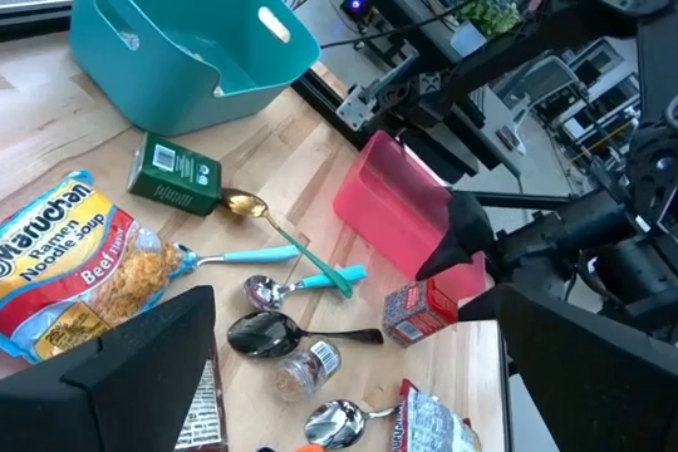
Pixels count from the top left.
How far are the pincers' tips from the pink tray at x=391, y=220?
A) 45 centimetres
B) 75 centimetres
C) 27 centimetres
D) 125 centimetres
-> A
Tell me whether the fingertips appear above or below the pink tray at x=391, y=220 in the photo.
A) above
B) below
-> B
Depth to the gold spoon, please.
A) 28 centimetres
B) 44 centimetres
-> B
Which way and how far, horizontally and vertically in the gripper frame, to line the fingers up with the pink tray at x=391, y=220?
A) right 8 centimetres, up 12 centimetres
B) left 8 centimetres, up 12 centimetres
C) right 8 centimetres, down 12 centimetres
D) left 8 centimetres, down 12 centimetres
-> C
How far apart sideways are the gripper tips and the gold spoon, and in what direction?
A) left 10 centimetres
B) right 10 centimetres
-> A
